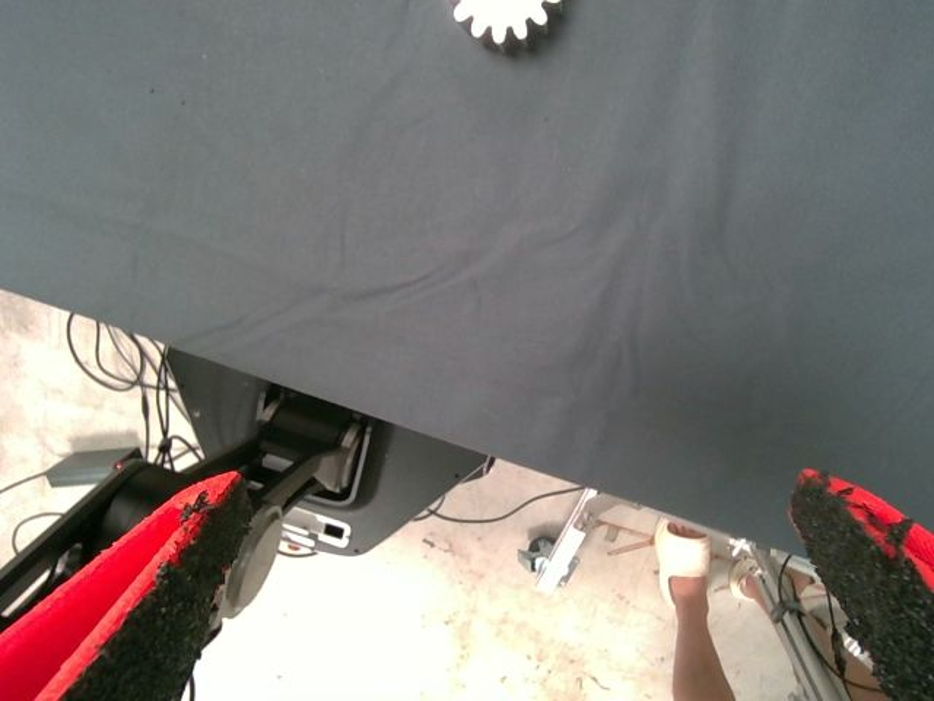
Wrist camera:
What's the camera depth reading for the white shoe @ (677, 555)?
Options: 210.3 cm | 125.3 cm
125.3 cm
